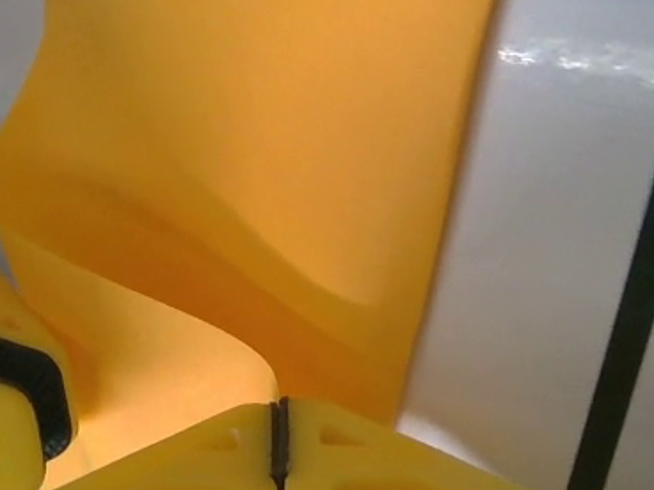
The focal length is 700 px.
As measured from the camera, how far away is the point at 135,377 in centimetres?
13.0

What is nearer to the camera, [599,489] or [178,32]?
[599,489]

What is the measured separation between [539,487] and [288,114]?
0.199 ft

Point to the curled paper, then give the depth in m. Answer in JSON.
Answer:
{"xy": [267, 18], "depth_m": 0.102}

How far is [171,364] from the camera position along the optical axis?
12.4 cm

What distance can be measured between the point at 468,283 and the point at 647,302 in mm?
21

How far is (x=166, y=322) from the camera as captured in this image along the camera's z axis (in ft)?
0.402

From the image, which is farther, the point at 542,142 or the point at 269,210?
the point at 269,210

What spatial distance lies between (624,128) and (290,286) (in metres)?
0.053

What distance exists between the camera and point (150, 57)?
0.119 metres

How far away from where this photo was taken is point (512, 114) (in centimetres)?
8.5

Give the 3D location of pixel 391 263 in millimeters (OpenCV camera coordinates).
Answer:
(9, 2, 100)

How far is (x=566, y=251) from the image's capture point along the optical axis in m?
0.085

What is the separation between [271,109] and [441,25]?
3.0 cm

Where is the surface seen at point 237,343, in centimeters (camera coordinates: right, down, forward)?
(-1.5, 1.6, 11.5)

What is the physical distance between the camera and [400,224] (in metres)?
0.097

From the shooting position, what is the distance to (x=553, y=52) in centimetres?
8.0
